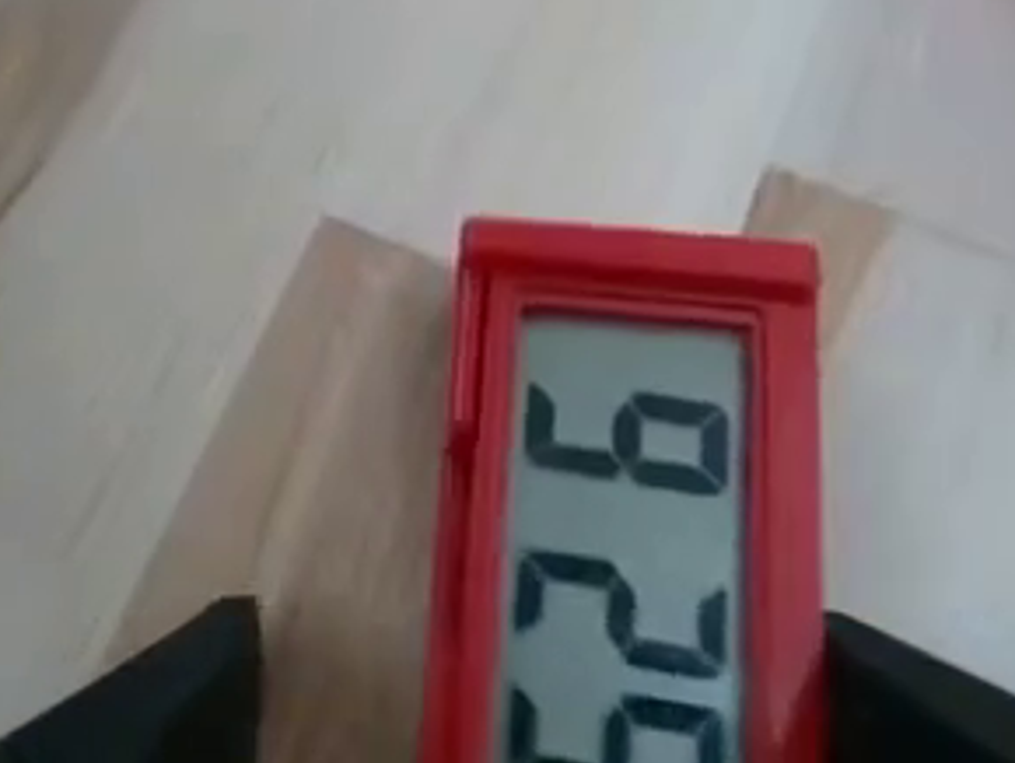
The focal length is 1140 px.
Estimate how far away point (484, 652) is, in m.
0.098
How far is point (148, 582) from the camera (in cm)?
11.0
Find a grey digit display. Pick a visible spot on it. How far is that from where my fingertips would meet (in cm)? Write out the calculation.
Where the fingertips would meet: pixel (537, 655), depth ≈ 10.9 cm
Grey digit display: pixel (621, 530), depth ≈ 10.1 cm
Ahead = object depth - fingertip depth = 10.1 - 10.9 = -0.8 cm
Right of the fingertips ≈ 0.7 cm
Down from the fingertips ≈ -1.2 cm
Straight-line distance = √(ahead² + right² + down²) = √((-0.8)² + 0.7² + (-1.2)²) = 1.6 cm
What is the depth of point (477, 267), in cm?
10.6
